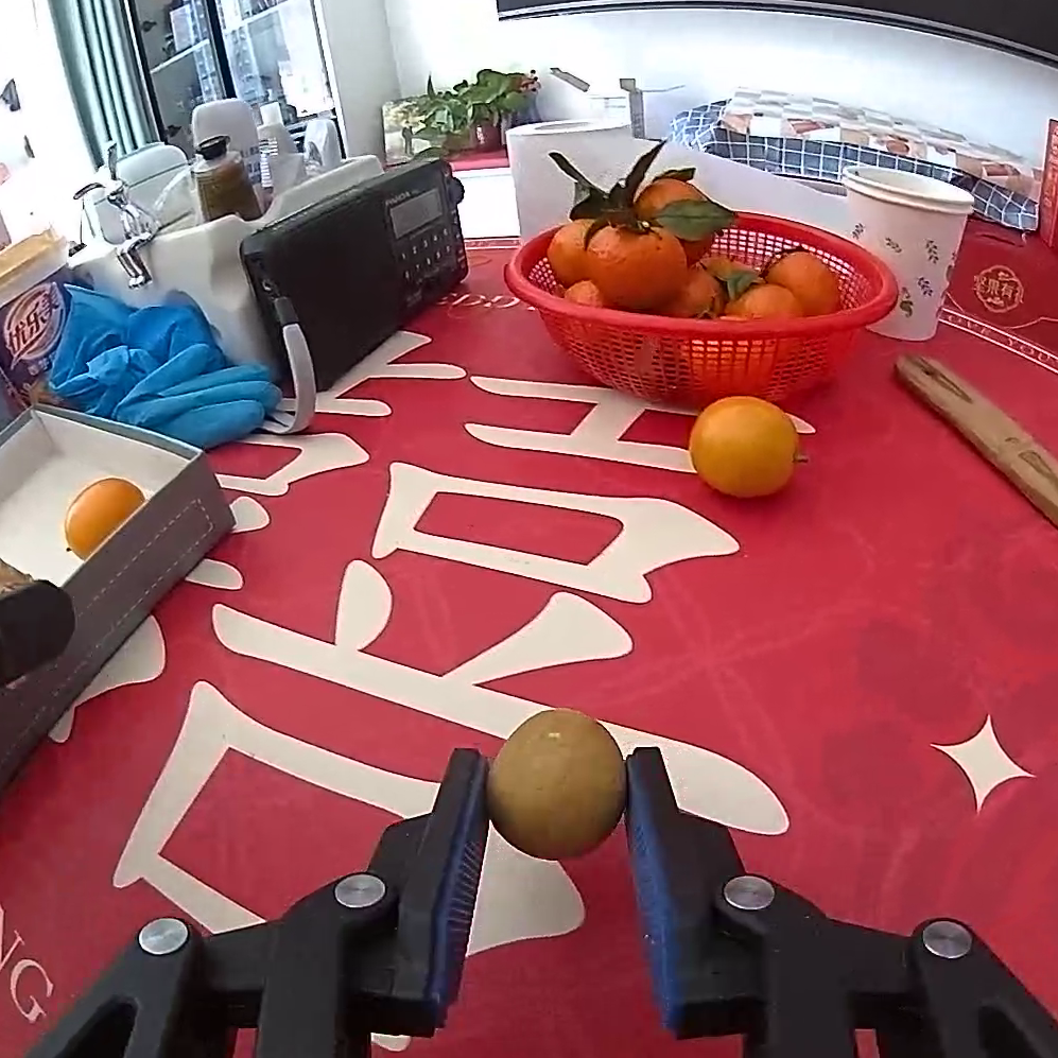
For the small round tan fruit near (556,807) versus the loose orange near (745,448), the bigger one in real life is the loose orange.
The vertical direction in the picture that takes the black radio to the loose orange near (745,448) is down.
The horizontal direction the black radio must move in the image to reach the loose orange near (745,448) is right.
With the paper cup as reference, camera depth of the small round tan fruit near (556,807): closer.
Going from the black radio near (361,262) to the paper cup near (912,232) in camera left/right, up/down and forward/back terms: 0.270 m right, 0.005 m up and 0.046 m back.
